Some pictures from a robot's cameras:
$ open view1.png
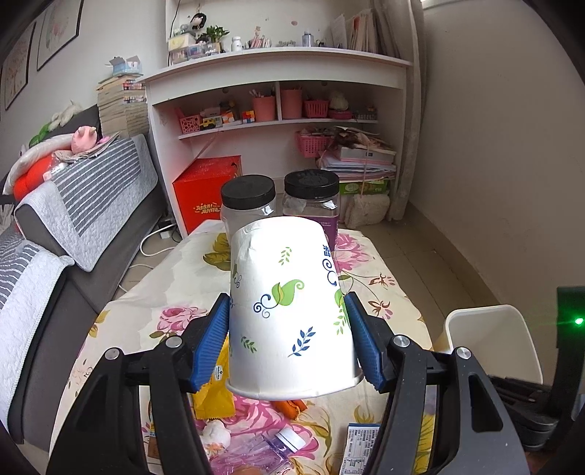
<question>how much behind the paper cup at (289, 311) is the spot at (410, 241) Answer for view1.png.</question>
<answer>80.4 centimeters</answer>
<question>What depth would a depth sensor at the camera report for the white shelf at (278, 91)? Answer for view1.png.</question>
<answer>85.5 centimeters</answer>
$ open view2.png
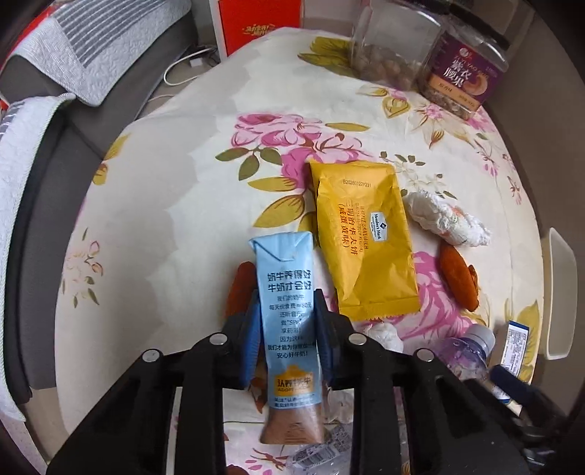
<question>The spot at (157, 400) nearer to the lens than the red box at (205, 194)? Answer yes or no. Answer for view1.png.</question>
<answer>yes</answer>
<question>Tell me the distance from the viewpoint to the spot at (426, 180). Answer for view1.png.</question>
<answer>85.3 centimeters</answer>
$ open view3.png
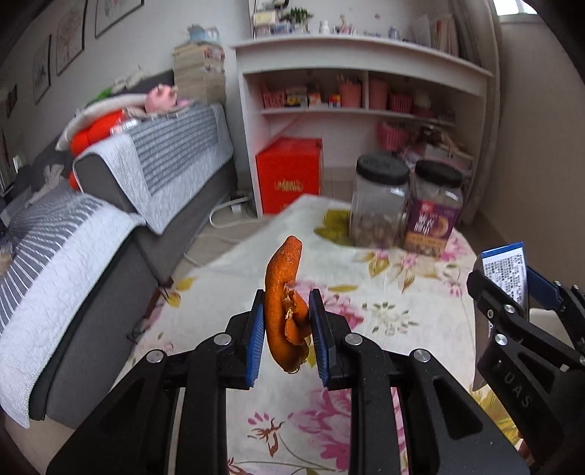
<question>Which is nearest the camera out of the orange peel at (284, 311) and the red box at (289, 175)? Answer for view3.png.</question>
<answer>the orange peel</answer>
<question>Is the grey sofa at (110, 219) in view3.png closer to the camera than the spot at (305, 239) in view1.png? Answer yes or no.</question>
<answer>no</answer>
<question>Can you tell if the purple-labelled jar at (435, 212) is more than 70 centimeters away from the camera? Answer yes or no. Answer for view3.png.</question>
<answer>no</answer>
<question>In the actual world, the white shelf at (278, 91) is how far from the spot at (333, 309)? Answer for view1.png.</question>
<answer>104.1 centimeters</answer>
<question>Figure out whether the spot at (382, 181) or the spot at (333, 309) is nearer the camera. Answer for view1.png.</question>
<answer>the spot at (333, 309)</answer>
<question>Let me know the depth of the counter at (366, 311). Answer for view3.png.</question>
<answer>31.3 centimeters</answer>
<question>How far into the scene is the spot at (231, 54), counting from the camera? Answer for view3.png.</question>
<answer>85.9 centimeters</answer>
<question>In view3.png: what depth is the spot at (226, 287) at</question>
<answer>37.2 centimeters</answer>
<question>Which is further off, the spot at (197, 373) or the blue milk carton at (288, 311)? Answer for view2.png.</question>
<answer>the blue milk carton at (288, 311)</answer>
